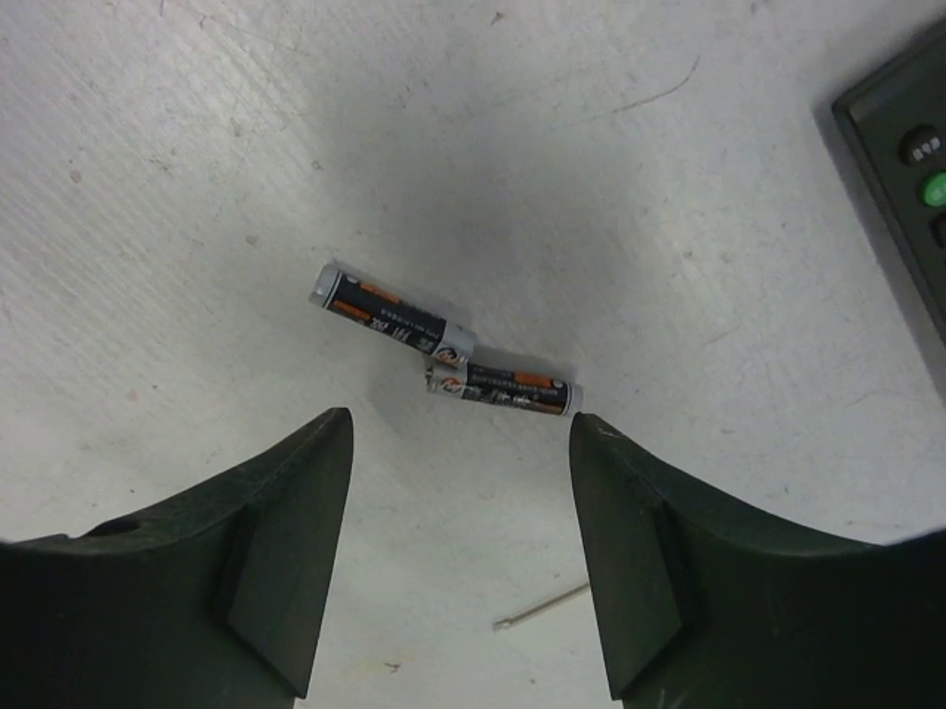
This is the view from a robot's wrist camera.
Depth-wise, along the approach, the black remote lies in front of the fingers by 2.9 cm.
With respect to the fingers, the black remote is located on the right.
